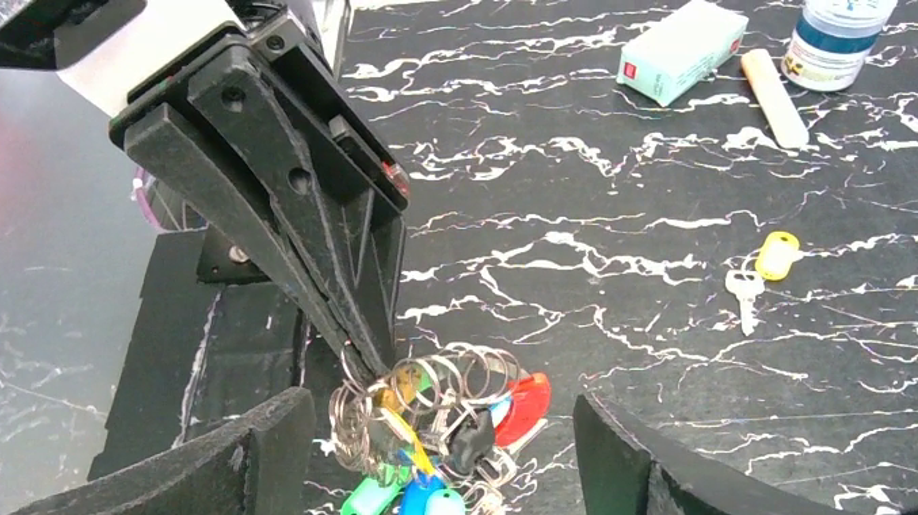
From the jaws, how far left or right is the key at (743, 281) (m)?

For the key at (743, 281): 0.202 metres right.

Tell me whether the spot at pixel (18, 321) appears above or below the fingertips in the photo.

In the photo, the spot at pixel (18, 321) is above the fingertips.

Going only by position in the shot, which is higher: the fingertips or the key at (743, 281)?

In the shot, the key at (743, 281) appears higher than the fingertips.

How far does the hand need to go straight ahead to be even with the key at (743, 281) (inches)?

8.1 inches forward.

